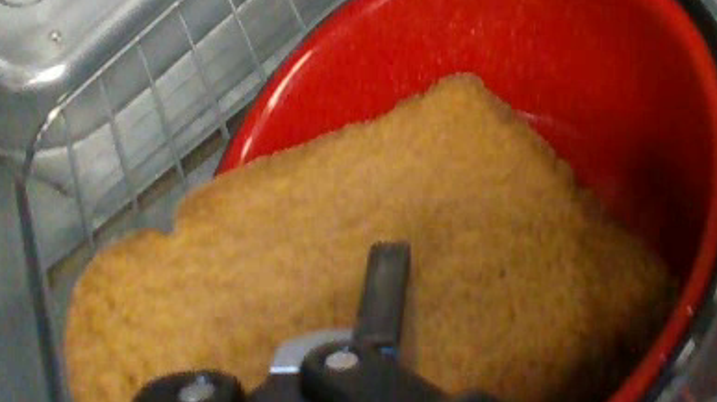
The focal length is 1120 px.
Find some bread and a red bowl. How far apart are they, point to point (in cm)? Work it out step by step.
Bread: at (536, 301), depth ~ 26.1 cm
Red bowl: at (582, 34), depth ~ 29.7 cm
Offset across the image ~ 6.5 cm
Depth offset = 29.7 - 26.1 = 3.6 cm
Total distance = sqrt(offset across the image**2 + depth offset**2) = sqrt(6.5**2 + 3.6**2) = 7.4 cm
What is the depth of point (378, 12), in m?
0.318
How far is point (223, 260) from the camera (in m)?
0.280
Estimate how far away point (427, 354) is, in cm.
25.3
